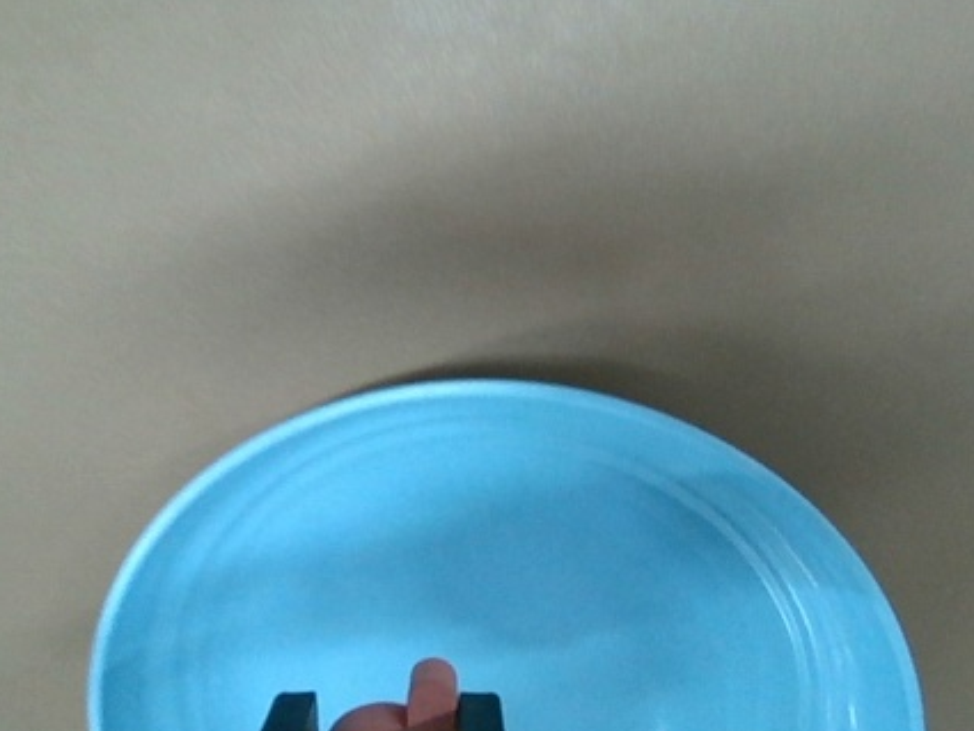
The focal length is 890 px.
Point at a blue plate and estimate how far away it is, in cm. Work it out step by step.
Location: (690, 649)
Opposite edges: (115, 583), (916, 676)
Apparent size = √((916 - 115)² + (676 - 583)²) = 806 px
Actual size ≈ 17.7 cm
Distance = focal length × actual size / apparent size = 890 × 17.7 / 806 = 19.5 cm
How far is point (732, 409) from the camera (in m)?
0.203
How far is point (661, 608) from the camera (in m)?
0.214
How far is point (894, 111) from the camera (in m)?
0.181
